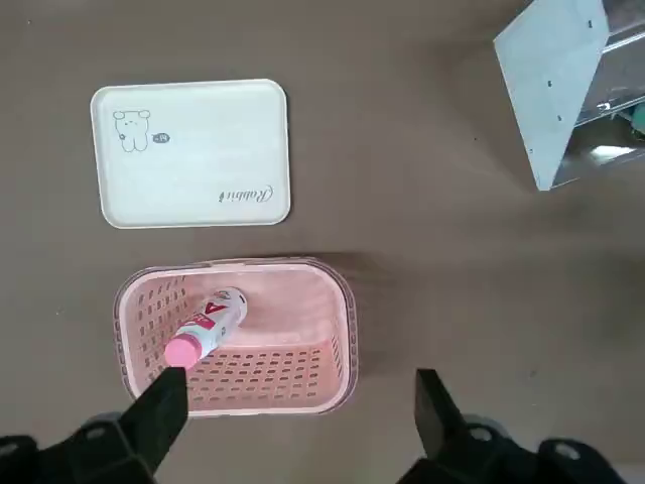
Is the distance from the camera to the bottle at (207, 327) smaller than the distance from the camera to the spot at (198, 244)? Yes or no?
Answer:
Yes
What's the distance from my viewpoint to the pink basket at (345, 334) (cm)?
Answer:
47.0 centimetres
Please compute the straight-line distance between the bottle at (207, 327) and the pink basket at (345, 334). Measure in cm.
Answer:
17.6 centimetres
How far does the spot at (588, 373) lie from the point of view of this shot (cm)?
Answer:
64.6 centimetres
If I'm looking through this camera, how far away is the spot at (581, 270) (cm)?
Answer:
62.2 centimetres
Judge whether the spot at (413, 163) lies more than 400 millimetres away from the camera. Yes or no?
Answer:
Yes
